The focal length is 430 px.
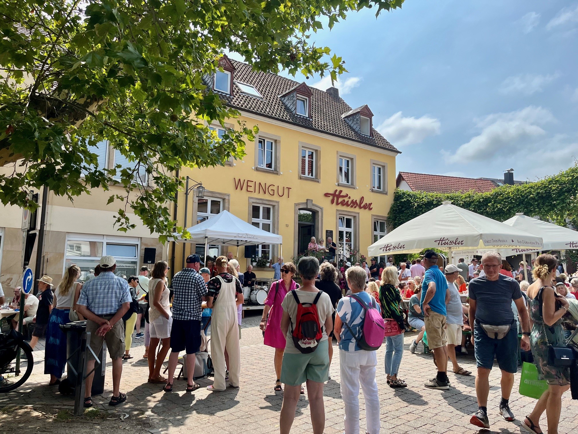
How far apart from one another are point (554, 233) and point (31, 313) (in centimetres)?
1280

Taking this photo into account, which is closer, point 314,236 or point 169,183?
point 169,183

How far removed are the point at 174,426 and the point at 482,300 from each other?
348 centimetres

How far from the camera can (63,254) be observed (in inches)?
553

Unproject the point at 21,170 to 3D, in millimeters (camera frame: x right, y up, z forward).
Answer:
(-8347, 1453, 13430)

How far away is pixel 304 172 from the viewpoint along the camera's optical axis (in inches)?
800

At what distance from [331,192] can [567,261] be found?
1384cm

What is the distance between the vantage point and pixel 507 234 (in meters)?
8.02

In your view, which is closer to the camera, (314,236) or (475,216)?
(475,216)

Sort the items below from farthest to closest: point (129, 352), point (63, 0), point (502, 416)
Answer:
point (129, 352) > point (63, 0) > point (502, 416)

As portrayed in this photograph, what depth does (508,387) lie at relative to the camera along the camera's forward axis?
450 centimetres

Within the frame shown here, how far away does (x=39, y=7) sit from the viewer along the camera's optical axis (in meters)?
5.51

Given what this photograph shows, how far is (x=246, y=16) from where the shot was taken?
425 centimetres

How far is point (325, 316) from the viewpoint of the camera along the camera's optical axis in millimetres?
3982

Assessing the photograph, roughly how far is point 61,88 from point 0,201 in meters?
6.29

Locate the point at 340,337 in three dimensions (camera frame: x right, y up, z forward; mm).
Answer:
(497, -1154, 4133)

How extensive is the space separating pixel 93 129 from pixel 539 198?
772 inches

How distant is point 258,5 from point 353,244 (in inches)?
705

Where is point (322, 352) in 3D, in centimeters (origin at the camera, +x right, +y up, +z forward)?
(30, -122, 387)

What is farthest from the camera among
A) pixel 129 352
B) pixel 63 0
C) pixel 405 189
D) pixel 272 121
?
pixel 405 189

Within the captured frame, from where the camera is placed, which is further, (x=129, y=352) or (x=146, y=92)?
(x=129, y=352)

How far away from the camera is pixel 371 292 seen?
7.28 meters

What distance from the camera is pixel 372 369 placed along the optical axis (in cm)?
408
